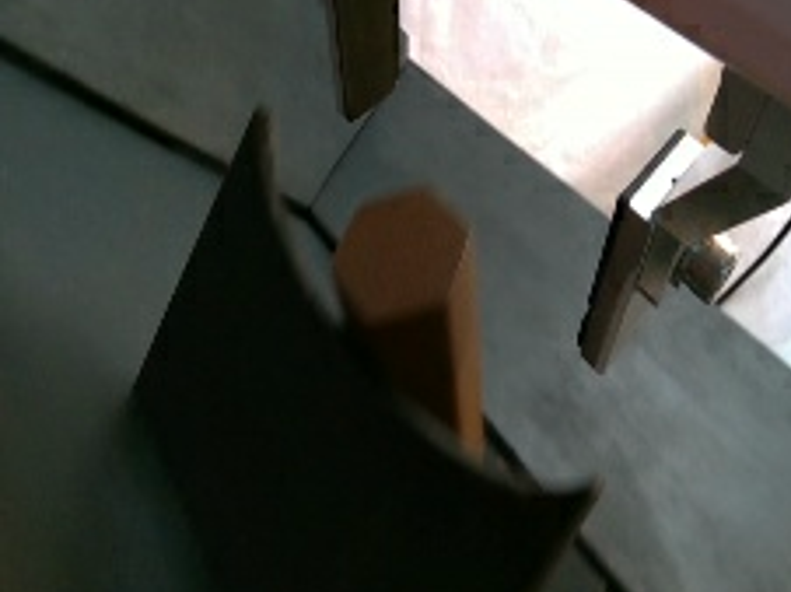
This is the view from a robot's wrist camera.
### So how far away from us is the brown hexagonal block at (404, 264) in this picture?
5 inches.

